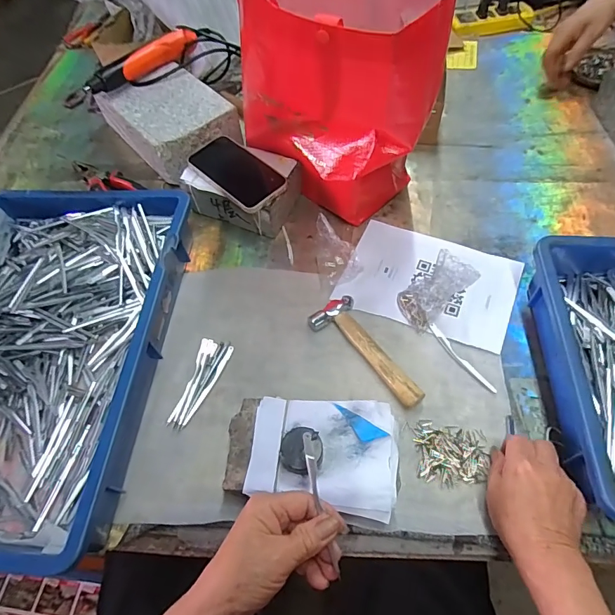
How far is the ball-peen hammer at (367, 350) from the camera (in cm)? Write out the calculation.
Edge pixels: (328, 301), (409, 409)
Real size across the line of sight ≈ 15.7 cm
Apparent size = √((409 - 328)² + (409 - 301)²) = 135 px
Focal length ≈ 410 px
Depth = focal length · real size / apparent size = 410 · 15.7 / 135 = 47.7 cm
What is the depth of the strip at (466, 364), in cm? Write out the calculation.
Edge pixels: (429, 325), (493, 393)
Real size across the line of sight ≈ 11.0 cm
Apparent size = √((493 - 429)² + (393 - 325)²) = 93 px
Depth = focal length · real size / apparent size = 410 · 11.0 / 93 = 48.5 cm
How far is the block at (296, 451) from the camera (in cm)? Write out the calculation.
Edge pixels: (301, 426), (301, 475)
Real size across the line of sight ≈ 4.5 cm
Apparent size = 475 - 426 = 49 px
Depth = focal length · real size / apparent size = 410 · 4.5 / 49 = 37.7 cm
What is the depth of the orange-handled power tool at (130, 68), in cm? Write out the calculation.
Edge pixels: (65, 100), (197, 36)
Real size across the line of sight ≈ 24.1 cm
Apparent size = √((197 - 65)² + (100 - 36)²) = 147 px
Depth = focal length · real size / apparent size = 410 · 24.1 / 147 = 67.2 cm
